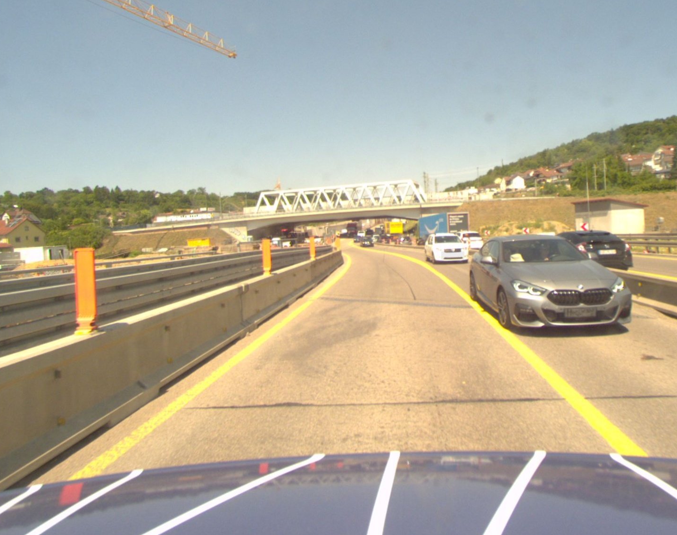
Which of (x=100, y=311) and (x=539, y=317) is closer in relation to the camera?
(x=100, y=311)

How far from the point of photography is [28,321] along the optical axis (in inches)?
194

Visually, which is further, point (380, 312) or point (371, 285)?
point (371, 285)

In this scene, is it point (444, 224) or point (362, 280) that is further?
point (444, 224)

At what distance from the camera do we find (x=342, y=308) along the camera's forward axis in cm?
982

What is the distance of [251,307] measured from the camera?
7633mm

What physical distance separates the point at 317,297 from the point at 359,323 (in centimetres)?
378

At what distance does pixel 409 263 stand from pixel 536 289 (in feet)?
56.4

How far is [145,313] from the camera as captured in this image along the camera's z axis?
6.87 m

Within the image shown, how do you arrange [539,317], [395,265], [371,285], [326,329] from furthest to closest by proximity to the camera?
[395,265]
[371,285]
[326,329]
[539,317]

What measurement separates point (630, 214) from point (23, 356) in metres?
52.9

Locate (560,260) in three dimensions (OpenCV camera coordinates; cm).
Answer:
(436, -14, 786)

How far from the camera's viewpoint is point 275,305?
9170 millimetres

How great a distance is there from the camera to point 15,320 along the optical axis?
473 centimetres

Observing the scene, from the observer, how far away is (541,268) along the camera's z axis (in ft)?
23.8

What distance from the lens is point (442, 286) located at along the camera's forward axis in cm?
1314

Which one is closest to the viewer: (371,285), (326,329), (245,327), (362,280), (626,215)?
(245,327)

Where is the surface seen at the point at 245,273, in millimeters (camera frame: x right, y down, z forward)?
(-2104, 117, 10592)

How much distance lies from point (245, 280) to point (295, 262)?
4524mm

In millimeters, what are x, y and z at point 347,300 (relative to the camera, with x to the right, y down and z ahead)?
(323, 822, 10926)

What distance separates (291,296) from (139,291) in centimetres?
434

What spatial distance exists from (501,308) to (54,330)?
5.97 meters

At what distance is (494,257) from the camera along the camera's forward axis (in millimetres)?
8915
